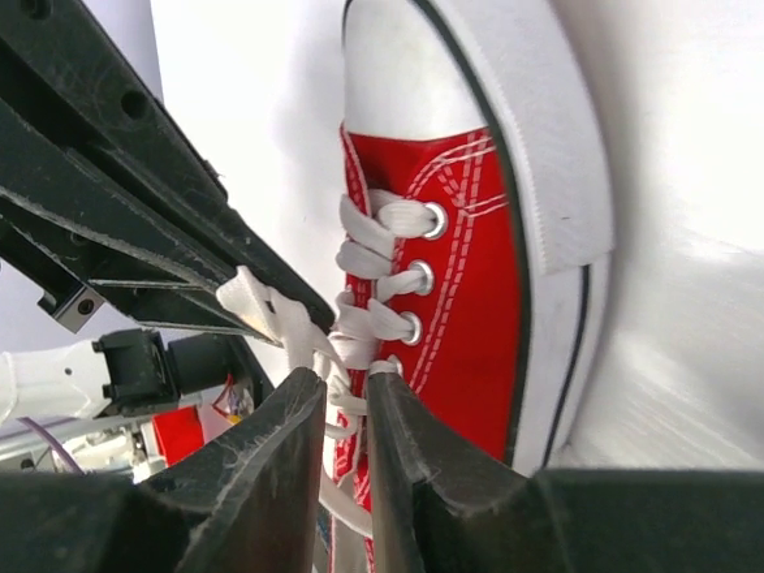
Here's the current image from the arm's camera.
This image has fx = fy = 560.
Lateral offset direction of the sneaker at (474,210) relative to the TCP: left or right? The answer is right.
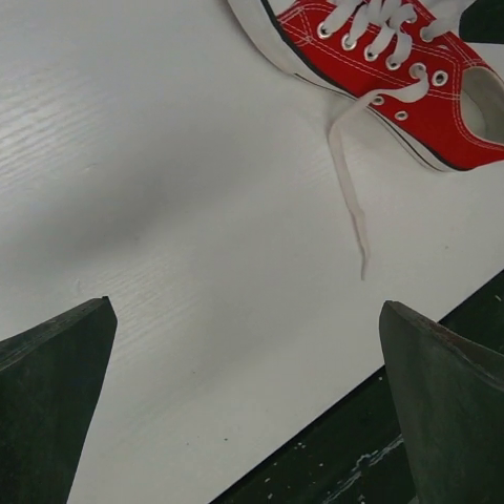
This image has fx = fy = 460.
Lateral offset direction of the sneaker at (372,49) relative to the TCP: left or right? The answer is right.
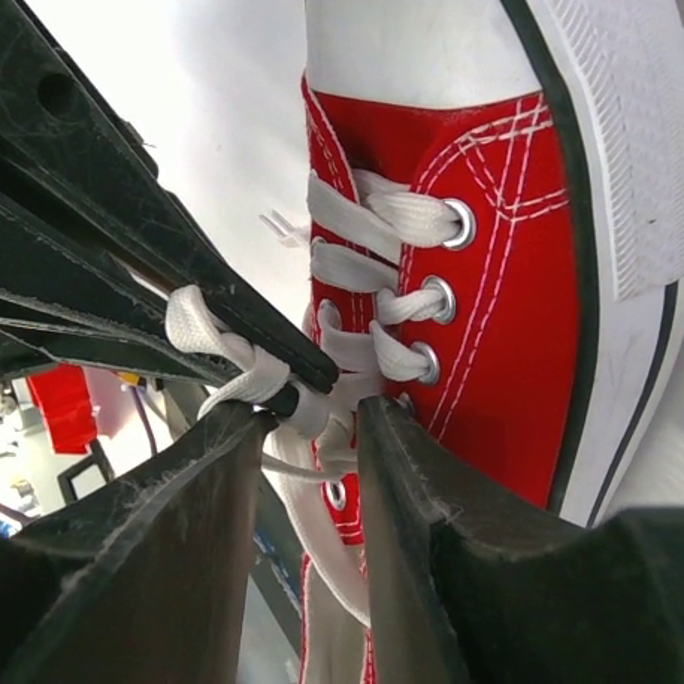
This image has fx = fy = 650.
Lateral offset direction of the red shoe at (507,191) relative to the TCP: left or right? The answer is right.
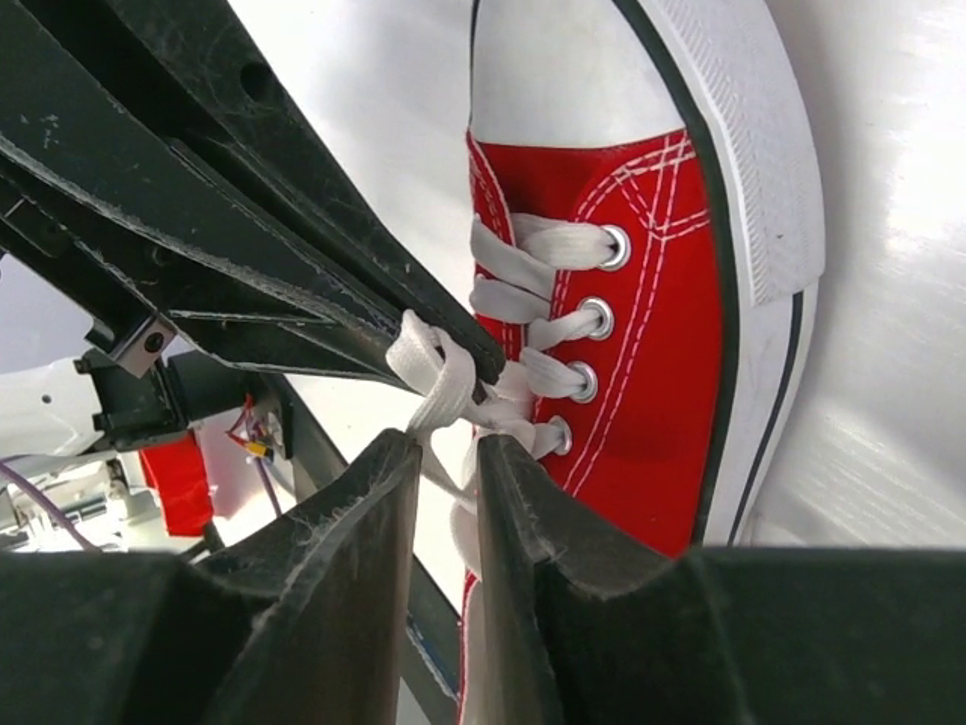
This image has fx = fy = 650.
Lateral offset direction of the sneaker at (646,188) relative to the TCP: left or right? The answer is right.
